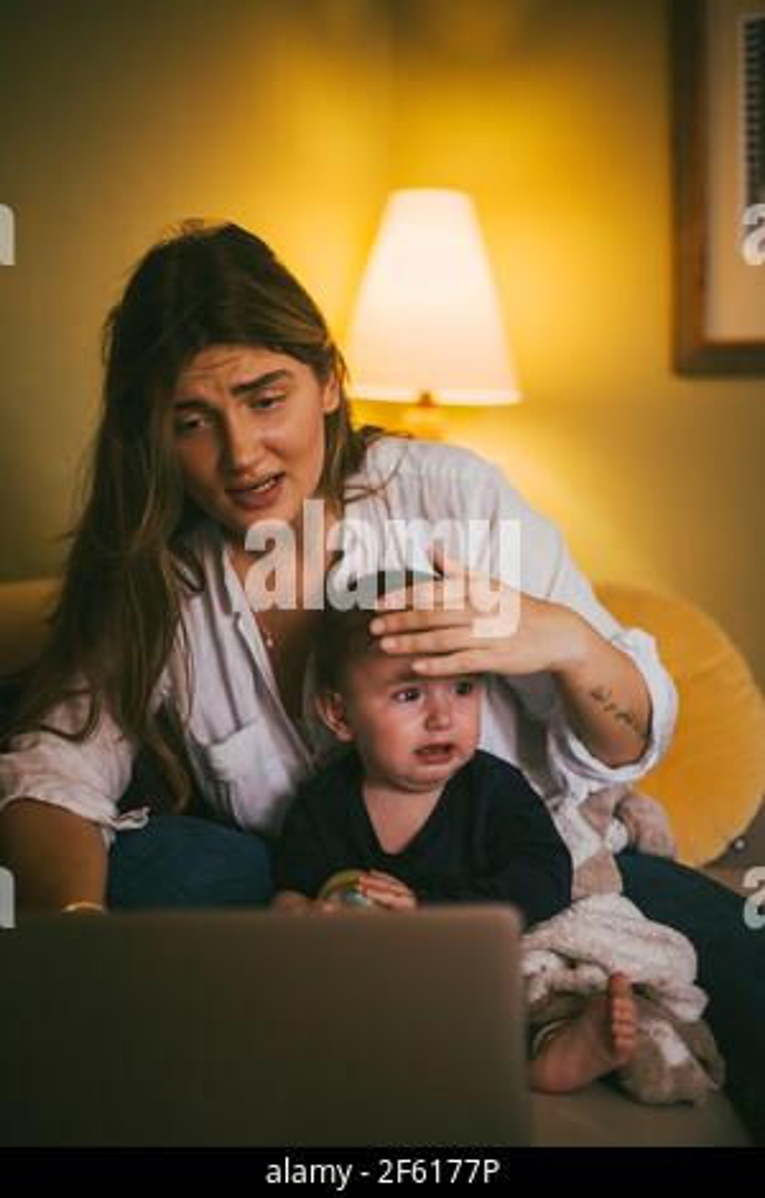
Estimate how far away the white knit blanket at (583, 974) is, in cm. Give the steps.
Edge pixels: (625, 896), (625, 1091)
Physical size ≈ 12.5 cm
Size in the image = 1091 − 896 = 195 px
Focal length ≈ 1340 px
Distance = focal length × physical size ÷ size in the image = 1340 × 12.5 ÷ 195 = 85.9 cm
